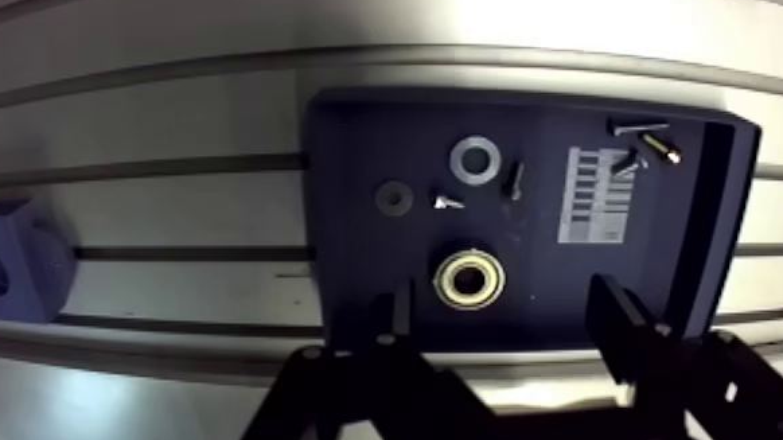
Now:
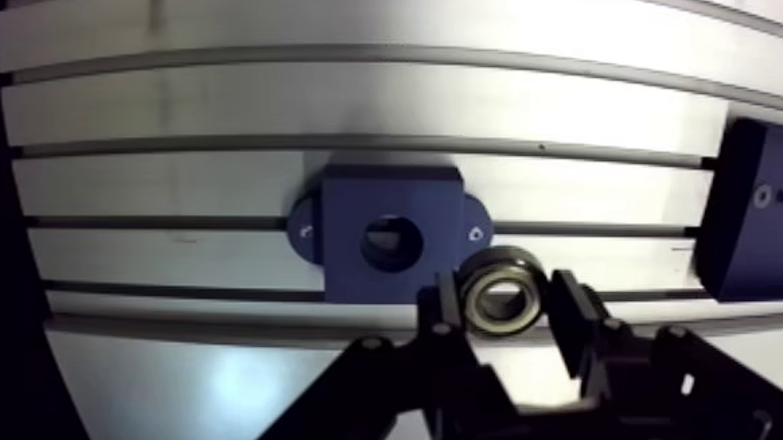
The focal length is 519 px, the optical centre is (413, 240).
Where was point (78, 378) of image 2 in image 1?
out of view
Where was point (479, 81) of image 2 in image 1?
[25, 117]
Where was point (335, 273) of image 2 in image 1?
out of view
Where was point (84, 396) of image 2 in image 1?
out of view
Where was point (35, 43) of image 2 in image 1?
out of view
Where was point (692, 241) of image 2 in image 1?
[303, 265]
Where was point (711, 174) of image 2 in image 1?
[298, 175]
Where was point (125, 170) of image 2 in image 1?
out of view
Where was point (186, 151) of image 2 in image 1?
out of view
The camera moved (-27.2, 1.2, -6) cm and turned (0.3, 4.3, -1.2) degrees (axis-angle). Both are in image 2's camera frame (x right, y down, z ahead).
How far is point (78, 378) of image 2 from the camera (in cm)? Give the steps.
Same point in image 1: out of view, so can't triangulate
Estimated depth: about 32.6 cm
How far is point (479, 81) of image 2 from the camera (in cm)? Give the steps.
Same point in image 1: (25, 117)
Lens distortion: too large to triangulate
Estimated depth: about 26.9 cm
